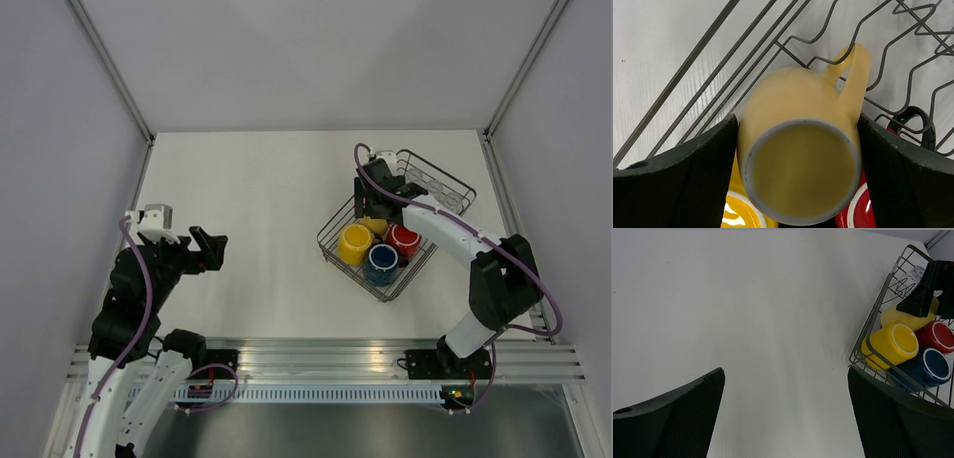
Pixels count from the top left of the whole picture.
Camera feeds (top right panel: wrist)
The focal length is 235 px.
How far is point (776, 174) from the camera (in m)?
0.11
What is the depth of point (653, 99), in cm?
24.6
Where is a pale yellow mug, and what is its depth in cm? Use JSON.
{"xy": [801, 148], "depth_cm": 10.9}
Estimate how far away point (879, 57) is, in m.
0.26
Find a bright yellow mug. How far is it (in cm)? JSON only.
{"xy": [744, 216], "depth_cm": 15.3}
